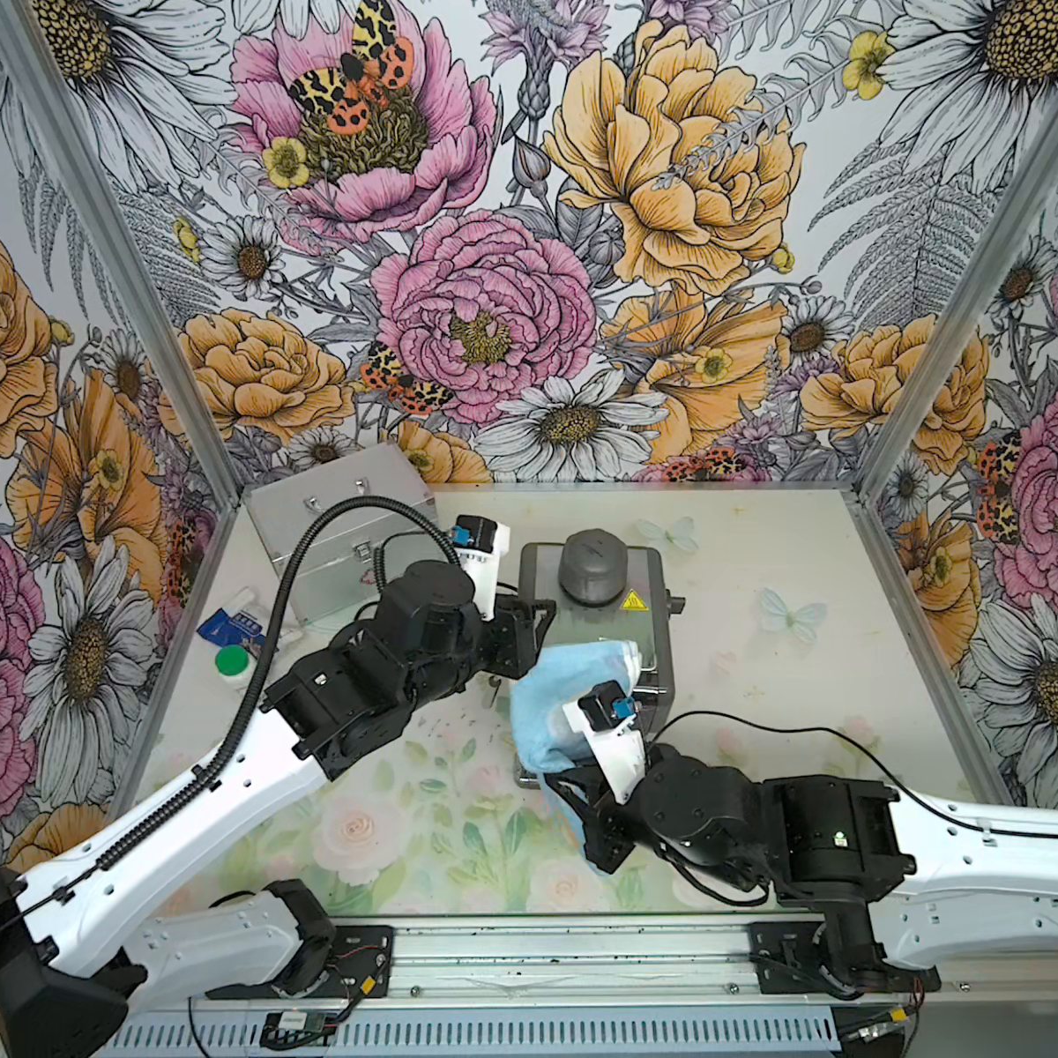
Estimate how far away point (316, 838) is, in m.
0.85
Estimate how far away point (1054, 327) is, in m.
0.84
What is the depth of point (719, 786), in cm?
44.5
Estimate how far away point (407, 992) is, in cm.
74.2
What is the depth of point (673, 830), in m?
0.44
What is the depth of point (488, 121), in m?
0.82
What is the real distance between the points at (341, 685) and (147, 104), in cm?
76.9
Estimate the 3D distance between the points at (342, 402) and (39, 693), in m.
0.60
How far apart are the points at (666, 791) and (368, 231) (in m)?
0.81
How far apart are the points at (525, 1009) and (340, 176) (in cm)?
101.8
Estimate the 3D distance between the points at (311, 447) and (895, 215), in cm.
97.5
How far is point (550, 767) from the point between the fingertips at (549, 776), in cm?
3.8
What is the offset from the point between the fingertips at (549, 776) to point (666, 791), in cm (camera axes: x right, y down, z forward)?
7.4, -4.9, -17.6
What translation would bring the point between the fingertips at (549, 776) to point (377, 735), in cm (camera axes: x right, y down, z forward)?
-13.2, -7.8, -14.2
